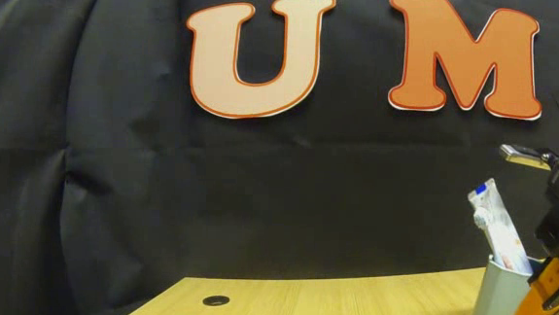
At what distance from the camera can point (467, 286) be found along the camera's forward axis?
509mm

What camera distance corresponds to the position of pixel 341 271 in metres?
0.639

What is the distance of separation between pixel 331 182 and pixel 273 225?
162mm

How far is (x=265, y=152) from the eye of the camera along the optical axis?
2.119 feet

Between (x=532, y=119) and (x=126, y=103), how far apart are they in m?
0.909

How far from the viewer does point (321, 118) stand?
622 mm

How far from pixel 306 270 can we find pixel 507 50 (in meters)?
0.752

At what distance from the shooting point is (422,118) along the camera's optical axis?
23.15 inches

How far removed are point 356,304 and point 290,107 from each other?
0.457 meters

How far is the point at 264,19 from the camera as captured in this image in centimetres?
63.0

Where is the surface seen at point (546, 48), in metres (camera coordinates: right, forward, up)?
(0.616, 0.518, 0.358)

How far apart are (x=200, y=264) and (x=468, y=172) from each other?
661mm

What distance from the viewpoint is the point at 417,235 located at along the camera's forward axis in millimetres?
607

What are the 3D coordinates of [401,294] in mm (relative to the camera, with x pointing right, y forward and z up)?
(232, 524, -306)

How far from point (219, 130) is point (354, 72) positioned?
30.9cm

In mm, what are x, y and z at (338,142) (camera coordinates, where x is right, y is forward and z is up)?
(118, 620, 36)

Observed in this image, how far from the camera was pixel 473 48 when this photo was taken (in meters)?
0.555

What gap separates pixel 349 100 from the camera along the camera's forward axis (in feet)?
2.003
